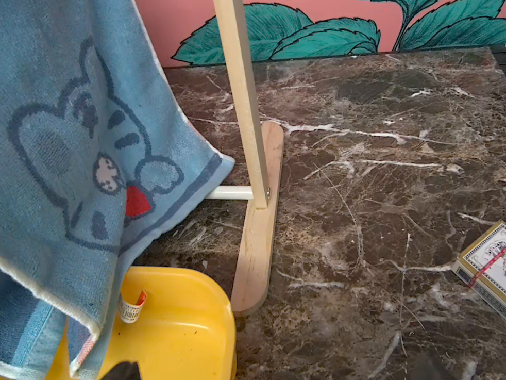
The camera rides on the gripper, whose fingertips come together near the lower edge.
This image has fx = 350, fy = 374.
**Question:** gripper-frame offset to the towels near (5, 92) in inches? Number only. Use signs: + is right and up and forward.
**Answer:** (-5.9, 1.7, 5.1)

